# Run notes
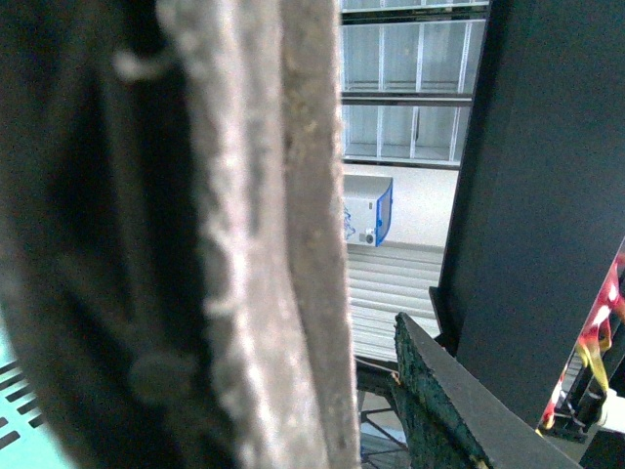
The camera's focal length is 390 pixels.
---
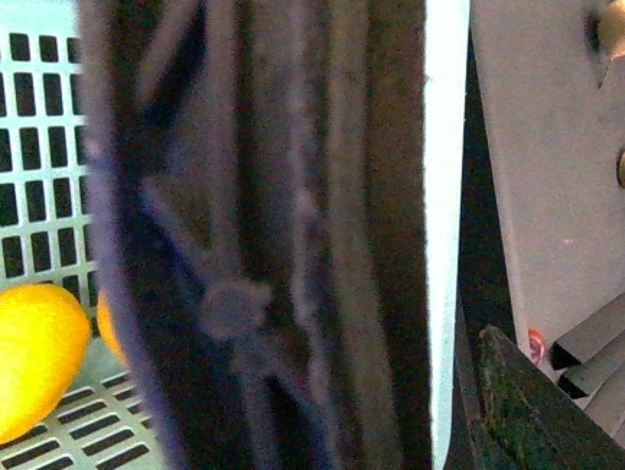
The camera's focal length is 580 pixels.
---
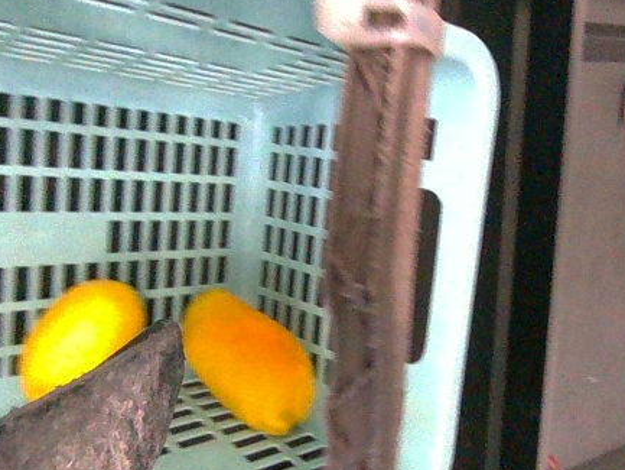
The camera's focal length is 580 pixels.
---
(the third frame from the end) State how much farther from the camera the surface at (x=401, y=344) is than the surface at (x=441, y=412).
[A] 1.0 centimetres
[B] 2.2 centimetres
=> B
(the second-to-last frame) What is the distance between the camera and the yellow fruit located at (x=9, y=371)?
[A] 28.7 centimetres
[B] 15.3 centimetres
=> A
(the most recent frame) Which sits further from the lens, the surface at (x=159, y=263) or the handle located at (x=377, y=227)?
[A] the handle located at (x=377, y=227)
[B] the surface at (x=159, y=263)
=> B
